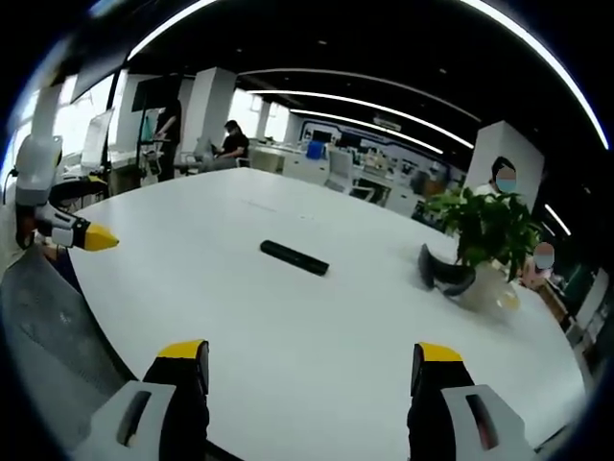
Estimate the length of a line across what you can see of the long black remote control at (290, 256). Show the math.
Physical size ~ 15.0 cm
Edges: (261, 244), (326, 271)
Size in the image = sqrt((326 - 261)**2 + (271 - 244)**2) = 70 px
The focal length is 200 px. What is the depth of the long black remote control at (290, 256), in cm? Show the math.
Depth = focal length * physical size / size in the image = 200 * 15.0 / 70 = 42.9 cm
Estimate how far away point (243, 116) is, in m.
4.068
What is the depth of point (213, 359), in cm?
19.0
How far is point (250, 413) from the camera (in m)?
0.147
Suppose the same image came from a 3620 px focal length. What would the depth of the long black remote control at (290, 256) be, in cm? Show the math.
Depth = focal length * physical size / size in the image = 3620 * 15.0 / 70 = 775.7 cm
